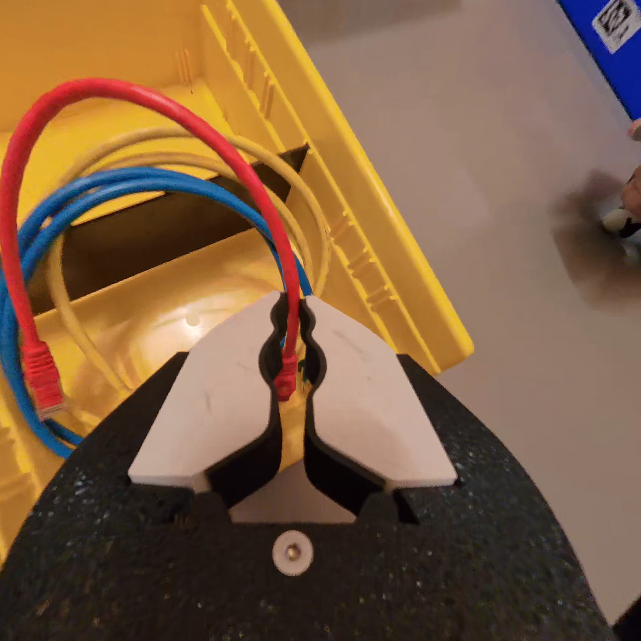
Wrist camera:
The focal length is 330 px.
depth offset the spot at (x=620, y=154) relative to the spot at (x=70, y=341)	16.1cm
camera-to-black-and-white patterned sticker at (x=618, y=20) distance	35.0cm
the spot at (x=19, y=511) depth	13.0cm
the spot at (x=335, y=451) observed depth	6.8cm
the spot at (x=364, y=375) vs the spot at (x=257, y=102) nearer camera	the spot at (x=364, y=375)
